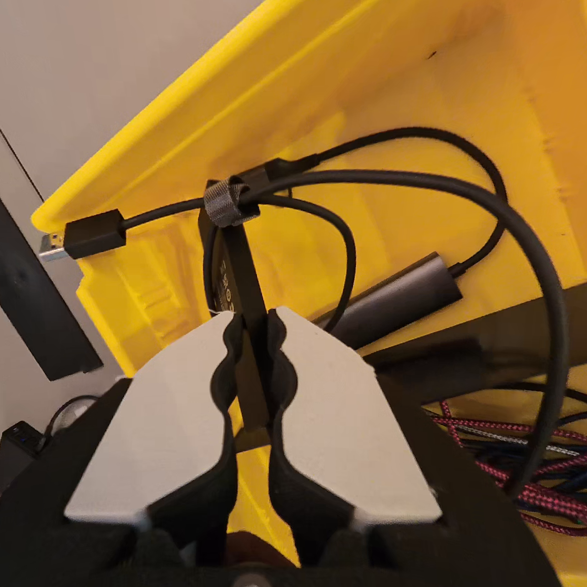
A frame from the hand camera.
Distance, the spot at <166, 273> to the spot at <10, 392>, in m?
0.292 metres
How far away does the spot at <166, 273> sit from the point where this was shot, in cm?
20.4 centimetres
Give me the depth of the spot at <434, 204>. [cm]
20.9 centimetres
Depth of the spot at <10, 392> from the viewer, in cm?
34.5 centimetres
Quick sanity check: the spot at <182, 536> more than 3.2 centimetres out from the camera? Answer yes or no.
yes
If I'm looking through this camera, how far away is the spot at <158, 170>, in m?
0.163 metres
